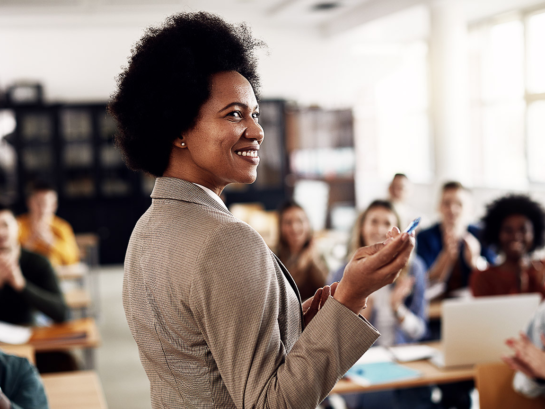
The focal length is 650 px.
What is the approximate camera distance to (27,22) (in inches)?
360

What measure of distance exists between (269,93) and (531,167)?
4.12 meters

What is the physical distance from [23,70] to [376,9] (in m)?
5.06

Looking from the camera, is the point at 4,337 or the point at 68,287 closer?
the point at 4,337

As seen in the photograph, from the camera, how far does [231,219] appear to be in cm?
103

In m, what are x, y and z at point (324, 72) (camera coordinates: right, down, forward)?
(0.83, -2.08, 10.26)

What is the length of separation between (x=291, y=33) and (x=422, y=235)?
6.16 m

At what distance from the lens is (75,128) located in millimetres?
9393

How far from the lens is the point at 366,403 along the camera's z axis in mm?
3171

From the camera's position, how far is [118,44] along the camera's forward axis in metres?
9.57

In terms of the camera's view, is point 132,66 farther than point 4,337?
No

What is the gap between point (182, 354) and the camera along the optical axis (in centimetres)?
104

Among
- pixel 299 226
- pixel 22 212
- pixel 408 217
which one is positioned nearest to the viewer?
pixel 299 226

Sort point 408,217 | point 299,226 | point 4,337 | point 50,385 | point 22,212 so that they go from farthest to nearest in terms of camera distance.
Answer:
1. point 22,212
2. point 408,217
3. point 299,226
4. point 4,337
5. point 50,385

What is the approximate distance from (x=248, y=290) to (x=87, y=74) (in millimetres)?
9215

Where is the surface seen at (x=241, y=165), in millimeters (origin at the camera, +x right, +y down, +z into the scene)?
(-52, -66, 1108)

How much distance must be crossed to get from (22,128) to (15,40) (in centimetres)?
129

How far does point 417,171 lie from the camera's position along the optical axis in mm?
10588

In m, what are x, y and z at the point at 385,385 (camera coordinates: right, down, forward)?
(0.46, 0.73, 2.63)

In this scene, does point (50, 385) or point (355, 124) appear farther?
point (355, 124)

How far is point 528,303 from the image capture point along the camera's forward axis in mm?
2820

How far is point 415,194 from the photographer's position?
9.93m

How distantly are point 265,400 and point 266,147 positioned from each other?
28.6 ft
